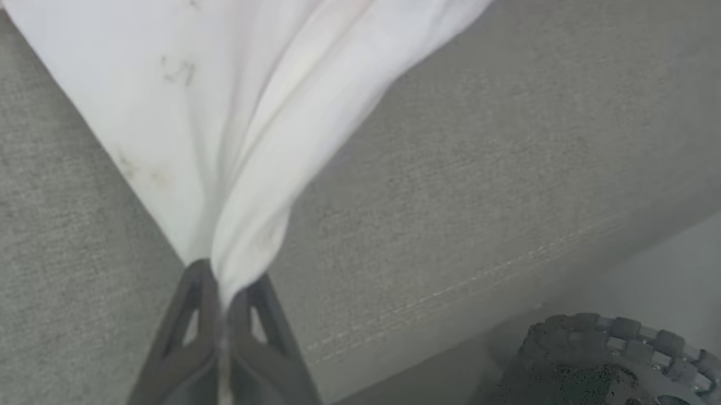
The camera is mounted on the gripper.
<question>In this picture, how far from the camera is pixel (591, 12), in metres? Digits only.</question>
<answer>0.282</answer>
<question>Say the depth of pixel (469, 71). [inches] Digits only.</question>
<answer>9.3</answer>
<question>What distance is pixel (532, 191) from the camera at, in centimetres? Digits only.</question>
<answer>25.2</answer>
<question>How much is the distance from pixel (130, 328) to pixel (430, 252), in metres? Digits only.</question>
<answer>0.120</answer>
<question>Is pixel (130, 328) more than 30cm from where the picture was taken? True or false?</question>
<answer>False.</answer>
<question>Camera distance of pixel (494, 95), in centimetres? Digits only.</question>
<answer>24.1</answer>
